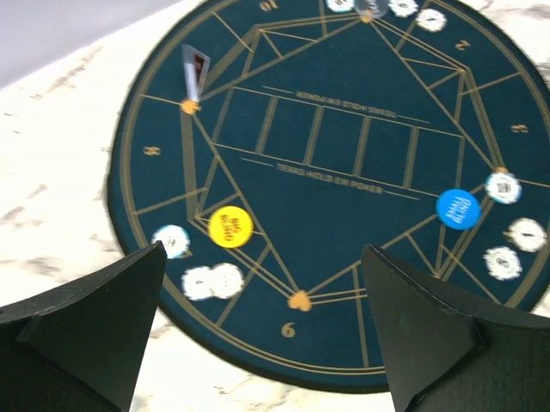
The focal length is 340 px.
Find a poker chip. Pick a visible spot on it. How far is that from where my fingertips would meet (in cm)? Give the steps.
Where the fingertips would meet: at (262, 252), depth ~ 14.9 cm
Poker chip: at (503, 262), depth ~ 38.5 cm
Ahead = object depth - fingertip depth = 38.5 - 14.9 = 23.6 cm
Right of the fingertips ~ 26.7 cm
Down from the fingertips ~ 4.1 cm
Distance = sqrt(ahead**2 + right**2 + down**2) = sqrt(23.6**2 + 26.7**2 + 4.1**2) = 35.9 cm
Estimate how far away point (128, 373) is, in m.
0.113
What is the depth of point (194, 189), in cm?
42.0
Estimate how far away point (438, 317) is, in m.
0.080
